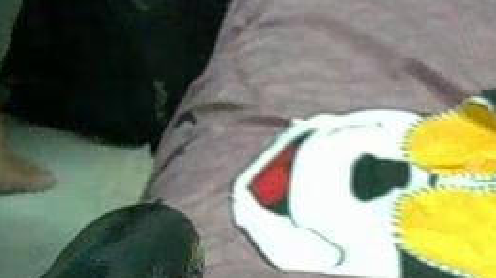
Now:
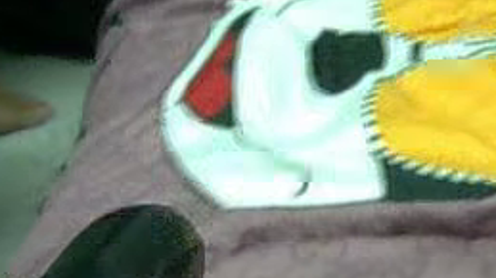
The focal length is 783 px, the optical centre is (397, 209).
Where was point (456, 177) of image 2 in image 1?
[454, 272]
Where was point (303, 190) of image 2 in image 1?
[339, 264]
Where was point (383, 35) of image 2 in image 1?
[408, 164]
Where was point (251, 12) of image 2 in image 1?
[310, 132]
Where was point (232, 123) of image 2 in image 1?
[287, 210]
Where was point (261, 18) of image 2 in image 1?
[316, 137]
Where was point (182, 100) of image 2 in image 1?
[248, 188]
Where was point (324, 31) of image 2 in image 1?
[364, 154]
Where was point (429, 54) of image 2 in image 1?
[441, 183]
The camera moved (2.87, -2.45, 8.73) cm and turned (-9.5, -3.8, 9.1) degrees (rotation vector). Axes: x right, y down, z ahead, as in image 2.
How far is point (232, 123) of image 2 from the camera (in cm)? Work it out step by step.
Match in image 1: (287, 210)
Lens distortion: small
With the camera's turn undone = (287, 210) rotated by (9.5, 3.8, -9.1) degrees = (330, 93)
Disparity in x = 330 - 232 = 98 px
Pixels from centre = 330 - 397 = -67 px
Depth = (focal length · move right - pixels from centre · move ahead) / disparity = (783 · 2.87 - (-67) · 8.73) / 98 = (2247.21 - (-584.91)) / 98 = 2832.12 / 98 = 28.9 cm
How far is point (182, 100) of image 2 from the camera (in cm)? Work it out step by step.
Match in image 1: (248, 188)
Lens distortion: small
With the camera's turn undone = (248, 188) rotated by (9.5, 3.8, -9.1) degrees = (287, 78)
Disparity in x = 287 - 182 = 105 px
Pixels from centre = 287 - 397 = -110 px
Depth = (focal length · move right - pixels from centre · move ahead) / disparity = (783 · 2.87 - (-110) · 8.73) / 105 = (2247.21 - (-960.3)) / 105 = 3207.51 / 105 = 30.5 cm
